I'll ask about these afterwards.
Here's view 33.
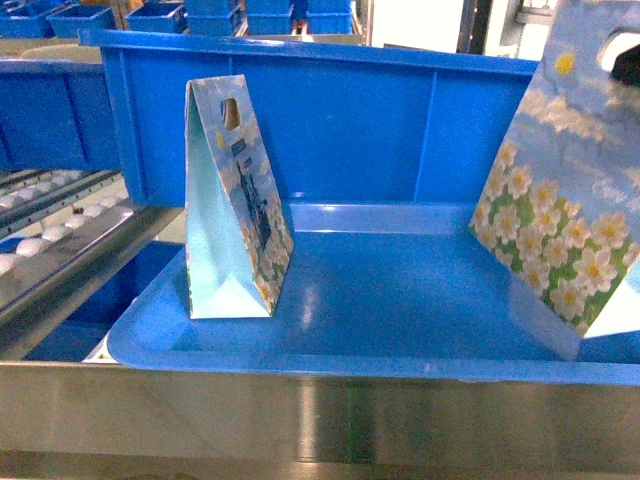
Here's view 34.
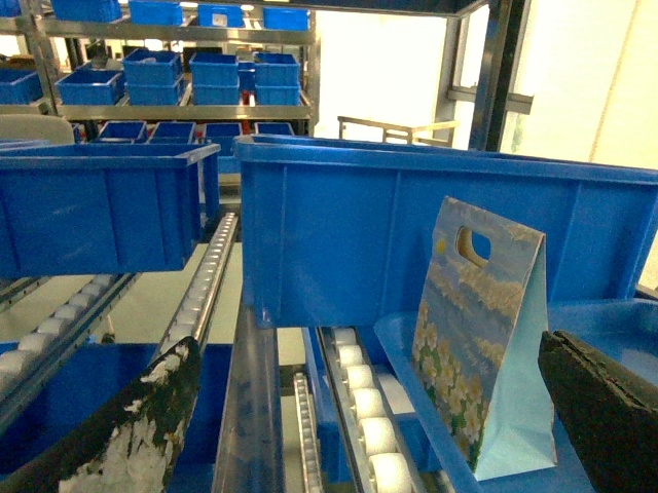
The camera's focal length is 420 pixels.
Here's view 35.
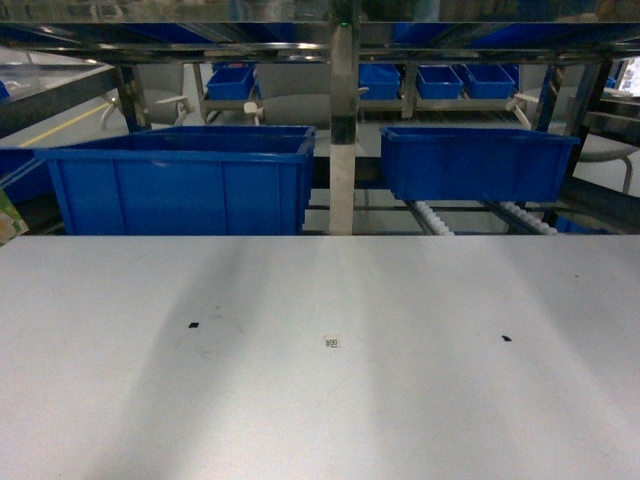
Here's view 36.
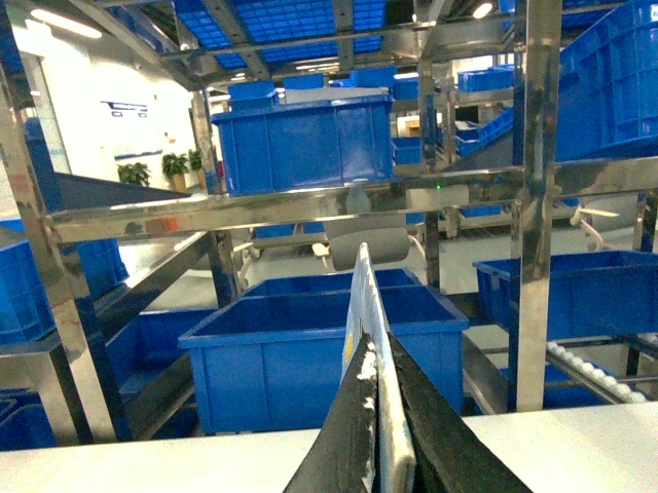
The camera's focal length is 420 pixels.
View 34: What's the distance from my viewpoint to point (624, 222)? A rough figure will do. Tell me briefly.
It's about 18 in away.

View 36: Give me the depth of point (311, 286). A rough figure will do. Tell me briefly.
It's about 51 in away.

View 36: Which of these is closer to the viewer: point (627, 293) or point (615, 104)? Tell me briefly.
Pretty sure it's point (615, 104).

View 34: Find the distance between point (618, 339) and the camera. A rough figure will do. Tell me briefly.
I'd say 17 in.

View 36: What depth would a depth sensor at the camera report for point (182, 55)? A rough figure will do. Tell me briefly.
The depth is 36 in.

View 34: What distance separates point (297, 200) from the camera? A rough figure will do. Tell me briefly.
About 14 in.

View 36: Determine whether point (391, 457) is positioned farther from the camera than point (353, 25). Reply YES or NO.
NO

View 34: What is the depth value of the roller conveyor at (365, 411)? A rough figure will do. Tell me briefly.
About 13 in from the camera.

